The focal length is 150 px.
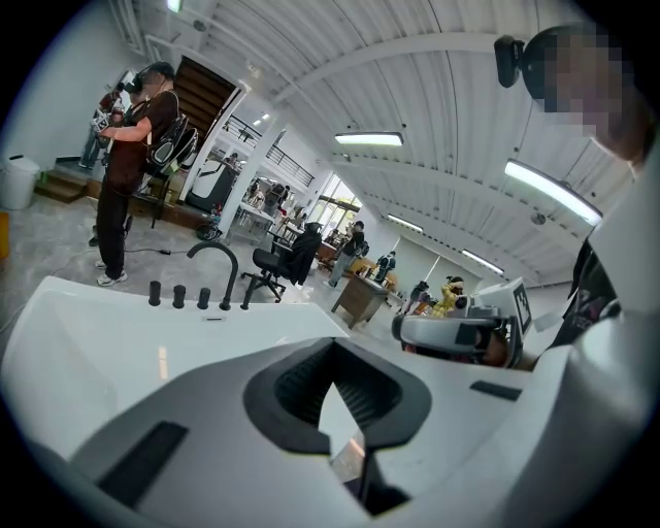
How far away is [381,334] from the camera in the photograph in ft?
7.925

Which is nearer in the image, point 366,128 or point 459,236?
point 366,128

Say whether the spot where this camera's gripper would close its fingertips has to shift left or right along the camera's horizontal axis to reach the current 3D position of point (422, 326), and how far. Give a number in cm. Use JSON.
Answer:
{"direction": "right", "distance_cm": 7.2}

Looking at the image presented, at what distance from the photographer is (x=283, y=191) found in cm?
316.7

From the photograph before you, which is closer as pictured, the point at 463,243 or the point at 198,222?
the point at 198,222

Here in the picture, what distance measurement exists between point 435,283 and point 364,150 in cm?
375.5

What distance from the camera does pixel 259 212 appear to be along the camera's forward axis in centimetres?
260.0

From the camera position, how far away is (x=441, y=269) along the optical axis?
378.3 centimetres

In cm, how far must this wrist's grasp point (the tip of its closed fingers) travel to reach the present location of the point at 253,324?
65.0

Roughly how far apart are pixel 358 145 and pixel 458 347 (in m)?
3.160

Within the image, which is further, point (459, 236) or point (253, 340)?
point (459, 236)

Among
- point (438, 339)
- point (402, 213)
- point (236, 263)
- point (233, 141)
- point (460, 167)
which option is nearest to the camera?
point (438, 339)

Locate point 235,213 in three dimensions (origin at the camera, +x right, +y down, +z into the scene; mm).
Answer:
(-1702, -886, 2495)

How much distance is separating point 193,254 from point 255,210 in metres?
2.446

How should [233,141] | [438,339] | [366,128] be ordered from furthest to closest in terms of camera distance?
[233,141]
[366,128]
[438,339]

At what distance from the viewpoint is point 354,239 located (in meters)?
3.041

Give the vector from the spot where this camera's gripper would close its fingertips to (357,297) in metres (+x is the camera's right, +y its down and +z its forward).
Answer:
(0.365, 0.423, 1.997)

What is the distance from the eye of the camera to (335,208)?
14.780ft

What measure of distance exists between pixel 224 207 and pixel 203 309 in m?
2.638

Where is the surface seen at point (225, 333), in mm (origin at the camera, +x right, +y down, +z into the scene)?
(-395, 266, 495)

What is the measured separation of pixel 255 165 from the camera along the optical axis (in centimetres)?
225.1

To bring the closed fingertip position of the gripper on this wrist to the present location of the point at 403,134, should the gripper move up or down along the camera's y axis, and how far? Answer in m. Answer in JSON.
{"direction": "up", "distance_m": 1.768}

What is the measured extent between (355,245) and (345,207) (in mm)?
1847

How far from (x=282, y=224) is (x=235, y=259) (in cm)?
338.3

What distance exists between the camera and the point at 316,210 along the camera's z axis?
474.9cm

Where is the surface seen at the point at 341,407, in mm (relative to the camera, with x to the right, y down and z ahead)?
(44, 547, 463)

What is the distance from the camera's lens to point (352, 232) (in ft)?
9.979
